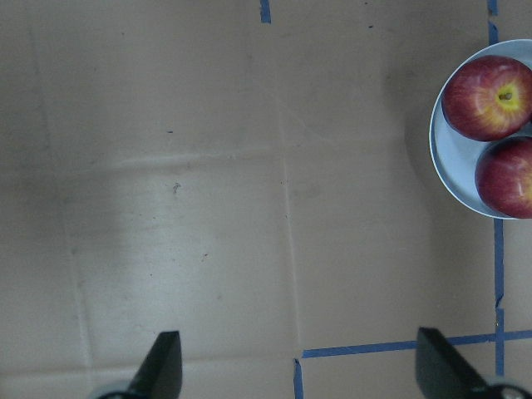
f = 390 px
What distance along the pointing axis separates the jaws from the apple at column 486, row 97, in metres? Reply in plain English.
The approach-axis offset between the TCP and the apple at column 486, row 97 is 0.195 m.

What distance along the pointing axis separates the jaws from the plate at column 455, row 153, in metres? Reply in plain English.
The approach-axis offset between the TCP and the plate at column 455, row 153 is 0.260 m.

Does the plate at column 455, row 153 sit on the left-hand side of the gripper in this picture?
No.

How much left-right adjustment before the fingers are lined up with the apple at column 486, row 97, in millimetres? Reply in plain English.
Lining my fingers up with the apple at column 486, row 97 takes a sideways move of 179 mm right.

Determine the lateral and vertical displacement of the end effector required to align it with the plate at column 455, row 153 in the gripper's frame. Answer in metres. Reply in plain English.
The alignment correction needed for the plate at column 455, row 153 in the gripper's frame is 0.184 m right and 0.082 m up.

